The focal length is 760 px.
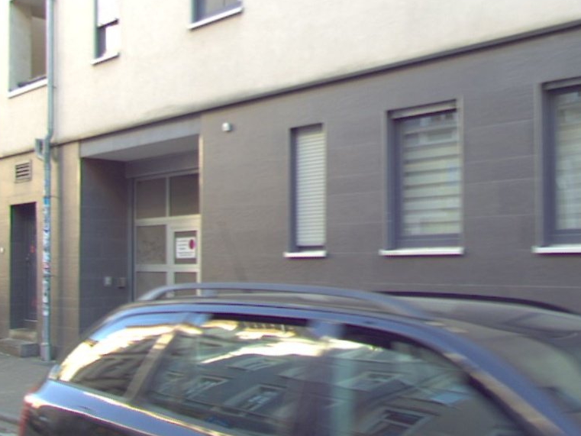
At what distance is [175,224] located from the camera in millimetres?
11566

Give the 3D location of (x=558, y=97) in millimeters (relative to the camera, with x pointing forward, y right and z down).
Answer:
(6185, 2237, -981)

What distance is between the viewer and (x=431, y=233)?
7.14m

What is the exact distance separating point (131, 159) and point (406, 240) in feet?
20.3

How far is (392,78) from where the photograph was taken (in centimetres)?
742

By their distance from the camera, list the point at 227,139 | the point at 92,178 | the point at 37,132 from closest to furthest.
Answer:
the point at 227,139 < the point at 92,178 < the point at 37,132

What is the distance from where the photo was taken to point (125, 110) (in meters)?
11.1

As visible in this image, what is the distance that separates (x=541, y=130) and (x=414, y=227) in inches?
72.2

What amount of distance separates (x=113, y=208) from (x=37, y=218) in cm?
153

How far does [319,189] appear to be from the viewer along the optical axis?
8224 millimetres

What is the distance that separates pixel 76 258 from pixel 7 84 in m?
3.93

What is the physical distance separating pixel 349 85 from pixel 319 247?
1711mm

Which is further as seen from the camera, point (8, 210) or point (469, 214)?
point (8, 210)

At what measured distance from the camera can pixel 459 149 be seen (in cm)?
721

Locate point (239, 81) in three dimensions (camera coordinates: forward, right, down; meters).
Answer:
(9.24, -0.58, -1.57)

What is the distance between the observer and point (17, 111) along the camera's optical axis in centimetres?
1368

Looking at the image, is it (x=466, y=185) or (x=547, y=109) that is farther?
(x=466, y=185)

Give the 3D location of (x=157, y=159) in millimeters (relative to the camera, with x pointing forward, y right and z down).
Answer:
(11808, -1962, -841)

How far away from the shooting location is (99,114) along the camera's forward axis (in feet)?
38.1

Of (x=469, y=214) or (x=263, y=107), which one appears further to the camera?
(x=263, y=107)

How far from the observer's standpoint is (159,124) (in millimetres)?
10417

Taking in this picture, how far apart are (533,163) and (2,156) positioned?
34.6 feet

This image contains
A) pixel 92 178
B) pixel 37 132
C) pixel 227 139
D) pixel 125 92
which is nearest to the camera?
pixel 227 139
